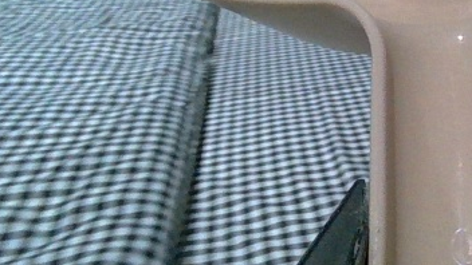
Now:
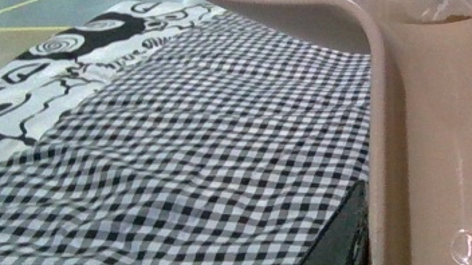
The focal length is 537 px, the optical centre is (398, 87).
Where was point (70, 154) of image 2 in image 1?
out of view
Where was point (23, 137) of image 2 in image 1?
out of view
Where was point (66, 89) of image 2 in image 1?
out of view
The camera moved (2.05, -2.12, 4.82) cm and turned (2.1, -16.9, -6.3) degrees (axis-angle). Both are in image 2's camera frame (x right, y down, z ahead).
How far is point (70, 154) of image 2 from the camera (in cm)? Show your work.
Same point in image 1: out of view, so can't triangulate
Depth by eye ~ 68.3 cm
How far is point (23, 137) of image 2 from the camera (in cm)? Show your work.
Same point in image 1: out of view, so can't triangulate
Depth by eye ~ 82.7 cm
